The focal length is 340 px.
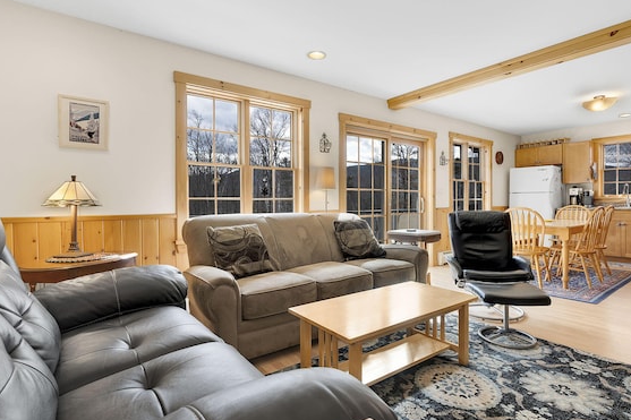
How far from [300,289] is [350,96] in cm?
290

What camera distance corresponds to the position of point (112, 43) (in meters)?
2.88

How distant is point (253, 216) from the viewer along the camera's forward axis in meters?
3.12

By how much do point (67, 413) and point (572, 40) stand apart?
4.01 meters

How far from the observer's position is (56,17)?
2.67 m

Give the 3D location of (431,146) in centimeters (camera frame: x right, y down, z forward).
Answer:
(186, -102, 540)

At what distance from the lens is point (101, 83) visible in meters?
2.85

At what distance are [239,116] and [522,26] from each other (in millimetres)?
2708

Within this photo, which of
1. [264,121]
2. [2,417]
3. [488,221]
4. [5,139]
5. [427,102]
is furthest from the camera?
[427,102]

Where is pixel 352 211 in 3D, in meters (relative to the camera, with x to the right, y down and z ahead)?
(0.52, 0.01, 4.66)

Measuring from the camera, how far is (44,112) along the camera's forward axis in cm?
266

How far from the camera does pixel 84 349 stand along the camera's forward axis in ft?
4.41

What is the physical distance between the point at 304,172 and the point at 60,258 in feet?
7.86

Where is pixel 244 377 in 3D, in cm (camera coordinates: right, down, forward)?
(-23, 54, 112)

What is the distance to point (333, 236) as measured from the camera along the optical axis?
341 centimetres

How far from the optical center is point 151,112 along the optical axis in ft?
10.1

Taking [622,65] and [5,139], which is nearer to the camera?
[5,139]

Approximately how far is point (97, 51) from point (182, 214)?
1481mm

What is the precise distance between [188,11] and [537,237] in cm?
430

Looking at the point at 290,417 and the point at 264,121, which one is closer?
the point at 290,417

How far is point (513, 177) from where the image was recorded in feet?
22.0

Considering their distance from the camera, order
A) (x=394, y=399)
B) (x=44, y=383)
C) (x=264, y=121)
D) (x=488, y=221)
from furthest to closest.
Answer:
(x=264, y=121)
(x=488, y=221)
(x=394, y=399)
(x=44, y=383)
